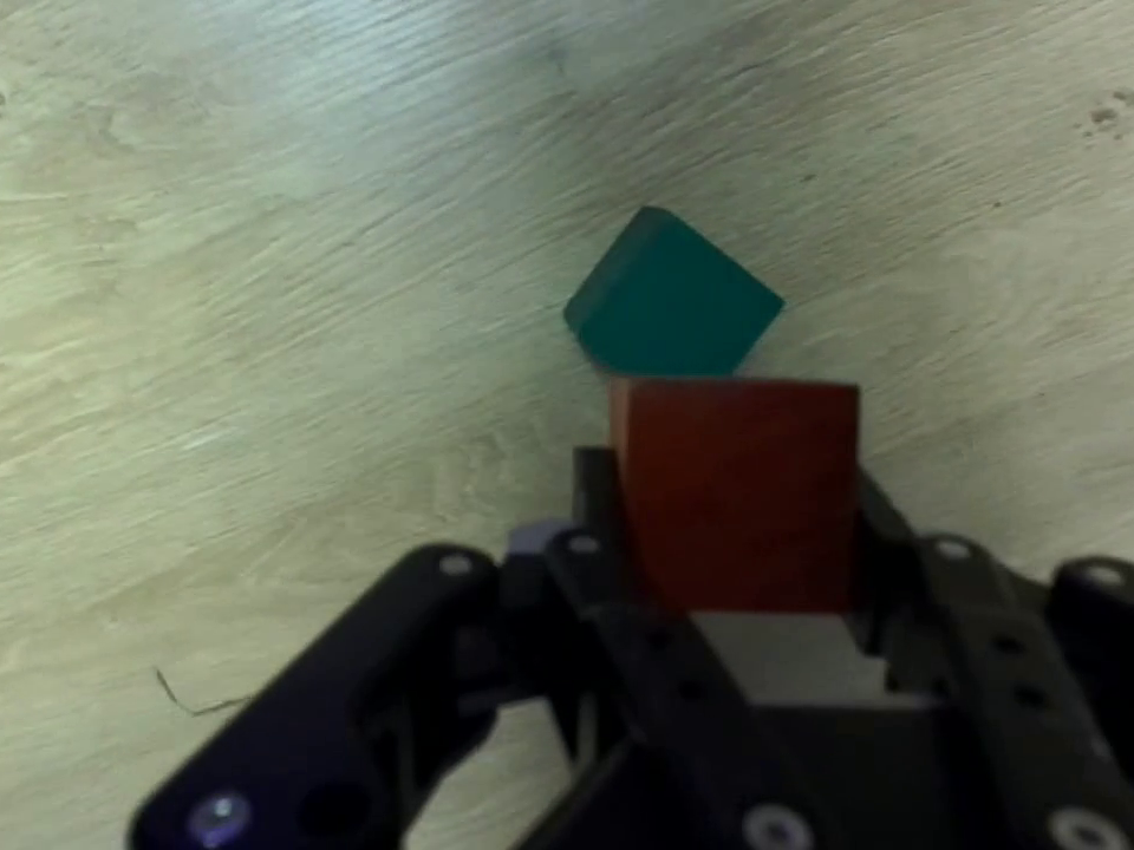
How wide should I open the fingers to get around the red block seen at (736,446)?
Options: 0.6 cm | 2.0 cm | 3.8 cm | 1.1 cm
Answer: 3.8 cm
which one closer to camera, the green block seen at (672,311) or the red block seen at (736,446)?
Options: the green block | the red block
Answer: the red block
